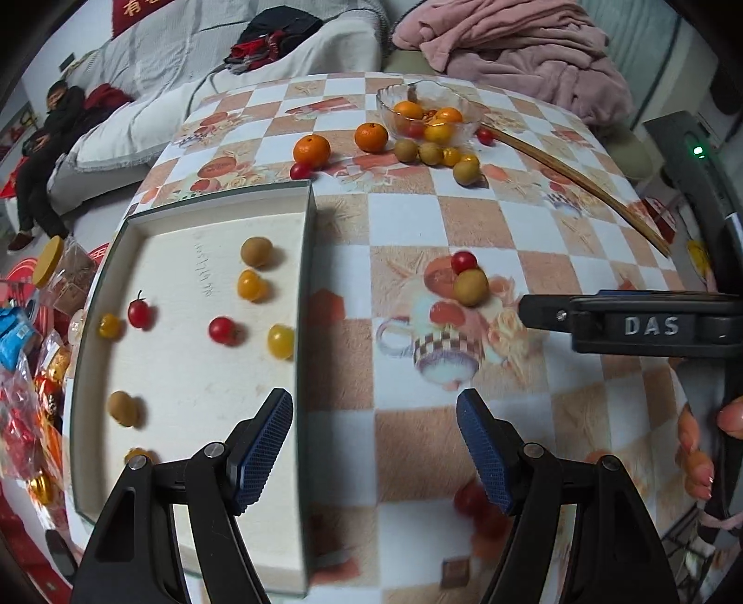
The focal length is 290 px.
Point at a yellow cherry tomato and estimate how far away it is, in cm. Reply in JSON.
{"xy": [279, 343], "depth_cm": 17.1}
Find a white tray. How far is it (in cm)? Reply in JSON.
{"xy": [179, 252], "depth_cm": 21.9}
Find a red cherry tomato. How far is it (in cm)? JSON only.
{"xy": [463, 260], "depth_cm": 20.5}
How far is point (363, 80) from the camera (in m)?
0.36
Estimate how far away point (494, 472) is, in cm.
7.2
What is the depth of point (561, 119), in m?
0.37
